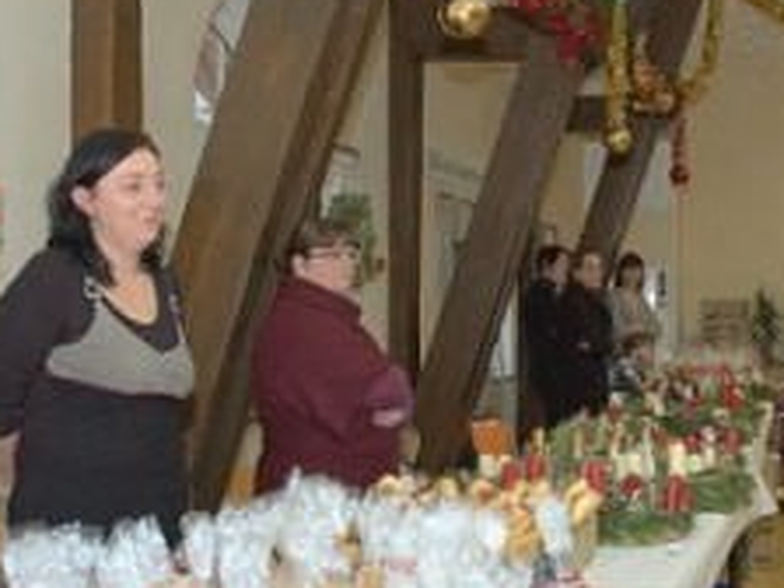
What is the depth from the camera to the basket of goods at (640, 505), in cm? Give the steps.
Edges: (599, 510), (695, 510)
True size parallel to the image plane: about 21.6 cm
Size in pixels = 695 - 599 = 96 px
Focal length: about 1610 px
Depth = focal length * true size / size in pixels = 1610 * 21.6 / 96 = 362.2 cm
